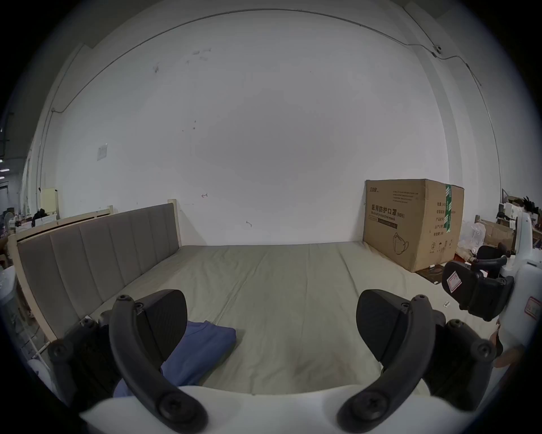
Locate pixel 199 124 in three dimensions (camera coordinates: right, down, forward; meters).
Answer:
(-0.563, -0.729, 1.038)

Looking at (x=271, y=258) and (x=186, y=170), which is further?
(x=186, y=170)

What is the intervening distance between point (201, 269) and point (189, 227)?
0.524m

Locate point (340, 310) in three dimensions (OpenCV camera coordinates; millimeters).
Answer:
(241, 323, 468)

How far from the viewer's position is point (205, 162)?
1095mm

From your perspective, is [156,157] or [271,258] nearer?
[271,258]

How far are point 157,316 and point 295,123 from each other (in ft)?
4.146

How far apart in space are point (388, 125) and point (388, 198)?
76.2 cm

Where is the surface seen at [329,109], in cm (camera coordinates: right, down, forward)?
(45.5, -84.6, 101.7)

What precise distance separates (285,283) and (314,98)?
1.294m

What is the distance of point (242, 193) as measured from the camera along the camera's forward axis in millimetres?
1142

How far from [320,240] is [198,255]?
0.899 meters

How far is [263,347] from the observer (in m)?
0.343

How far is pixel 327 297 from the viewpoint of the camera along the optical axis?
0.552 metres

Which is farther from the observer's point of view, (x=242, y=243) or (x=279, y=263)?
(x=242, y=243)

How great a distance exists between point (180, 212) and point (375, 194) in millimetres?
1502

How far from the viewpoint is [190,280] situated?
670mm

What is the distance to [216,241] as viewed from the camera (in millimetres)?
1202

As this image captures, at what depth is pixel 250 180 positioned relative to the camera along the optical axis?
112.6cm

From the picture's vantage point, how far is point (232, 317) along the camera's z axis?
46.2 cm

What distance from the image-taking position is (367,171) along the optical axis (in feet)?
3.647
